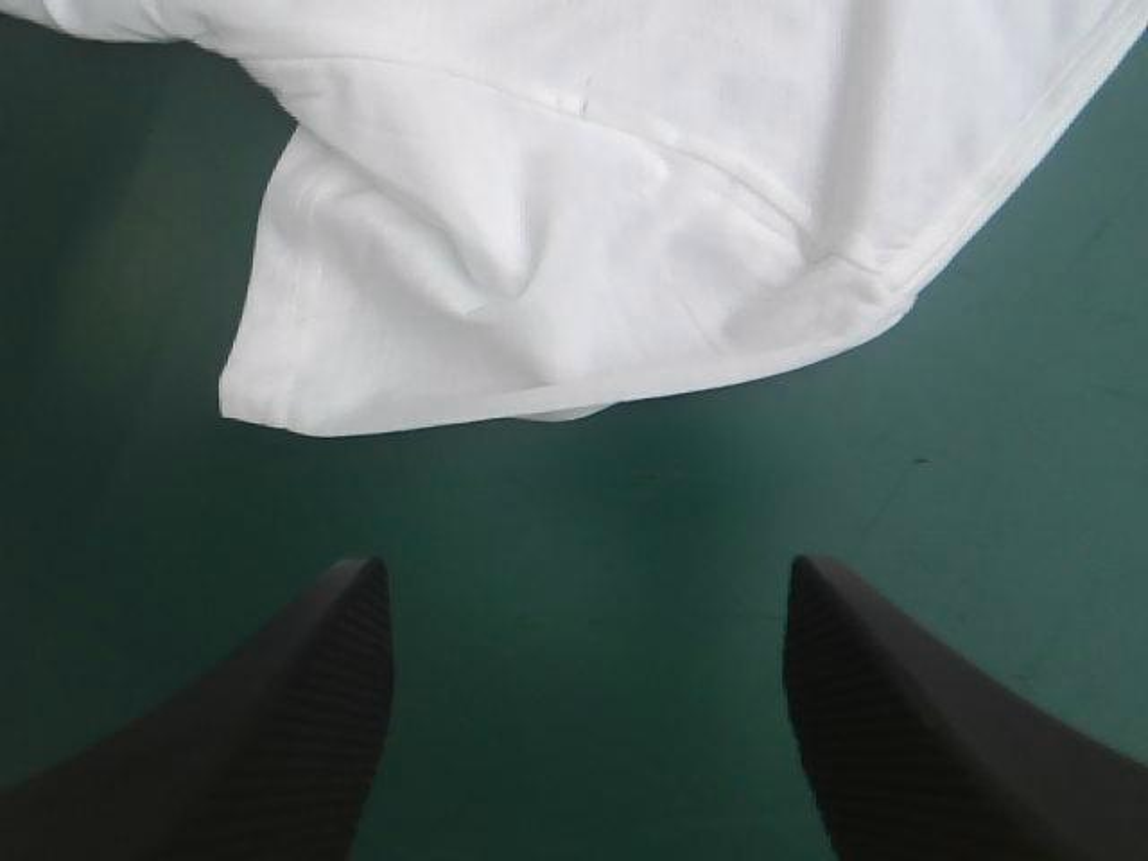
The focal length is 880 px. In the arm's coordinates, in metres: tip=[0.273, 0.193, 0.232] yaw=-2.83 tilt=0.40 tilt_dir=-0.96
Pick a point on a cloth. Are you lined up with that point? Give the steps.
Cloth: pixel (564, 207)
Spot straight below the gripper: (633, 503)
Error right in the image ≈ -0.022 m
Error up in the image ≈ 0.087 m
Image right, in the arm's axes = (cos(yaw), sin(yaw)) = (cos(-2.83), sin(-2.83)) = (-0.952, -0.307)
Image up, in the arm's axes = (-sin(yaw), cos(yaw)) = (0.307, -0.952)
Move = error right × image right + error up × image up = -0.022 × (-0.952, -0.307) + 0.087 × (0.307, -0.952) = (0.048, -0.076) m
Goal = tip + move = (0.273, 0.193) + (0.048, -0.076) = (0.321, 0.117) m
Distance to move = √(0.048² + (-0.076)²) = 0.090 m
Lined up (within 0.02 m)? 0.090 ≥ 0.02, so no
